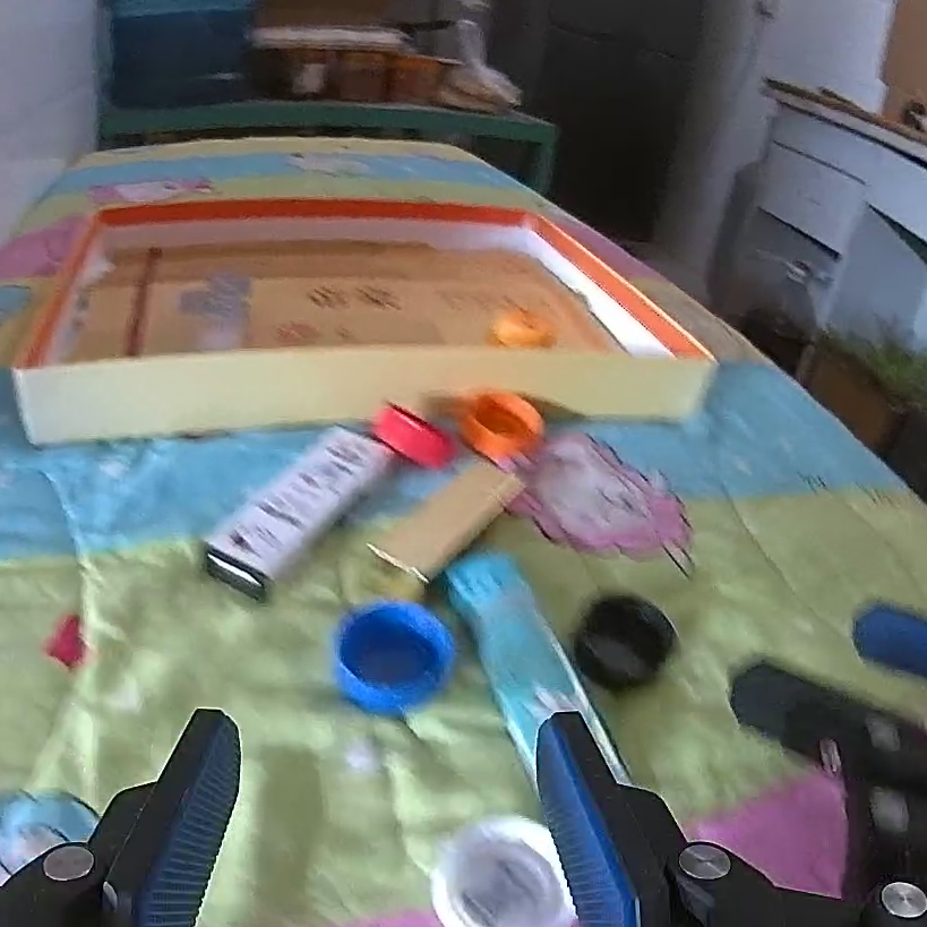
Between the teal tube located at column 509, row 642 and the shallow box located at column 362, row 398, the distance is 12.4 centimetres.
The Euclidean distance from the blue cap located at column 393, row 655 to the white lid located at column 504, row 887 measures 7.1 centimetres.
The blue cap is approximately 3.2 centimetres in width.
